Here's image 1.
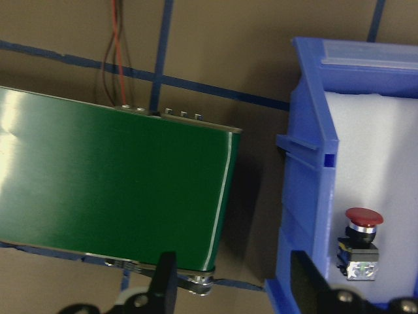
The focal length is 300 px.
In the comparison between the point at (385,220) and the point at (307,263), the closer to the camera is the point at (307,263).
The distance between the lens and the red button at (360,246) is 34 cm.
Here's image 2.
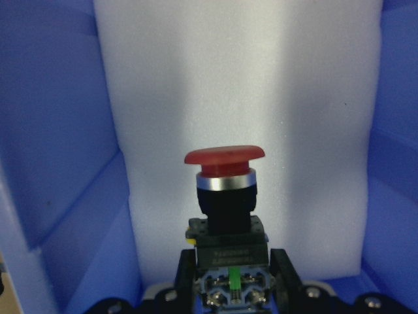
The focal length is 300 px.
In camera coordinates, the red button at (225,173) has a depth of 15 cm.
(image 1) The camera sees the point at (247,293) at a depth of 41 cm.
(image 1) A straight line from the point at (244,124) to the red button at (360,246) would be 19 cm long.
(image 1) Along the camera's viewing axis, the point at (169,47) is 35 cm out.
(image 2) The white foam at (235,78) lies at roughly 19 cm from the camera.
